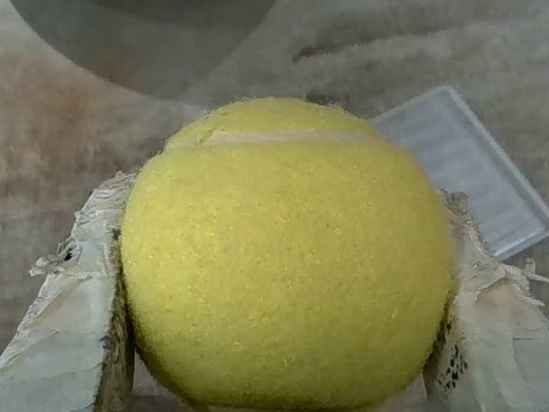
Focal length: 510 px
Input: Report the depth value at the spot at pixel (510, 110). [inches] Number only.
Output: 32.0
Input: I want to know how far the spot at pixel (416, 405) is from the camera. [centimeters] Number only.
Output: 64.1
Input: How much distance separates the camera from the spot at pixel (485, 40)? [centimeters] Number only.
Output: 86.4
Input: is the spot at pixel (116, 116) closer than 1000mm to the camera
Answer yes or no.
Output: Yes.
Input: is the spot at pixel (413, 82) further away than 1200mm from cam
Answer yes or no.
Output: No.
